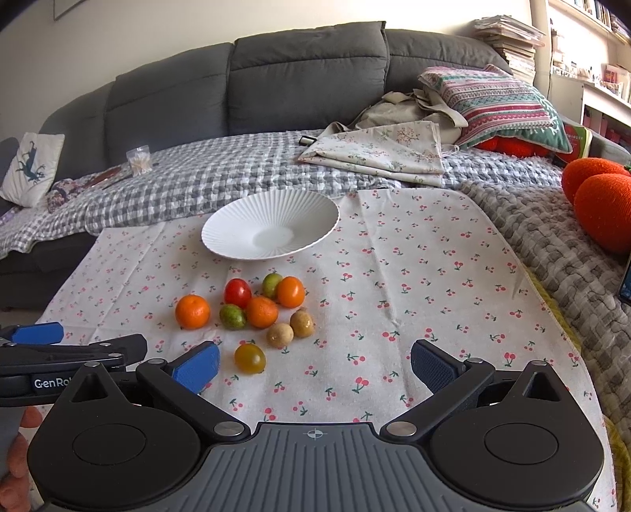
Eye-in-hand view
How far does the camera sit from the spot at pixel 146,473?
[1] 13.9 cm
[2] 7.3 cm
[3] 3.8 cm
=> [3]
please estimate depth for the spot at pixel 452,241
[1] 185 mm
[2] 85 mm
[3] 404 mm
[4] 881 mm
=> [3]
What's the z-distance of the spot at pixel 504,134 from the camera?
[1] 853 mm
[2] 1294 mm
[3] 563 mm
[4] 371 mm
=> [3]
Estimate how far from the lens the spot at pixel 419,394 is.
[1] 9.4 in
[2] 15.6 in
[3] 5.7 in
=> [1]
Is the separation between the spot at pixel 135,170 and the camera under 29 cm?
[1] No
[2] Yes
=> [1]
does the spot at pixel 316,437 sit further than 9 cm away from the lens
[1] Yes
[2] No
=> [2]
